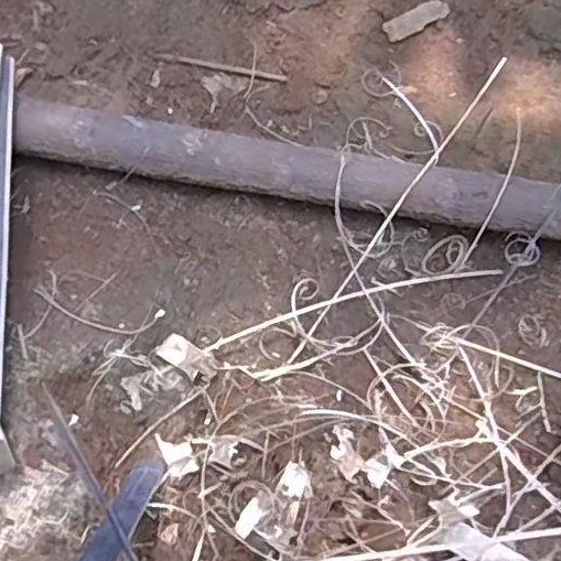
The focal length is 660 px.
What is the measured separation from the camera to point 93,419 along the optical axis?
59.9 centimetres

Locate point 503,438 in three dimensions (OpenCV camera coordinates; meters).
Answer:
(0.212, 0.150, 0.639)

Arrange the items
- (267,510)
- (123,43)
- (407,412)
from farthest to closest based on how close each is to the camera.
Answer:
(123,43) > (407,412) > (267,510)

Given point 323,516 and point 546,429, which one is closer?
point 323,516

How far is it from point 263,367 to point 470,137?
34.9 cm

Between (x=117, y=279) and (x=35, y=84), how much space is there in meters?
0.262

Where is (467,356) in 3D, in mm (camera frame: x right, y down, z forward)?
(182, 74, 648)

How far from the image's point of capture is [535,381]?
651mm

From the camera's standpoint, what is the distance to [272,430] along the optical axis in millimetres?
600

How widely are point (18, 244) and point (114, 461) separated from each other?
0.797 ft

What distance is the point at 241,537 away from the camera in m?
0.561

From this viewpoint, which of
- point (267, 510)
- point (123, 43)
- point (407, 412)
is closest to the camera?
point (267, 510)

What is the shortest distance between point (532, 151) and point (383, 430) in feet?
1.201

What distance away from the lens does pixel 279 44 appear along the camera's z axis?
0.773 meters

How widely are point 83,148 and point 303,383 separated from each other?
31.8 centimetres

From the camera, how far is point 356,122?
0.739 metres

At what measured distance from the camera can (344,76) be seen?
76.3cm

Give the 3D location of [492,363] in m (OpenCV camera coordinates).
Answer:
(0.208, 0.081, 0.658)

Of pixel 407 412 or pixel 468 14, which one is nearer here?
pixel 407 412

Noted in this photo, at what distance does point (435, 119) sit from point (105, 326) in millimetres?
426

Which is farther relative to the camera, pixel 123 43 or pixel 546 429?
pixel 123 43

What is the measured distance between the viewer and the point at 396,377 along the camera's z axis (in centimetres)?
63.6

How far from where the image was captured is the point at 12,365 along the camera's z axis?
2.015 feet
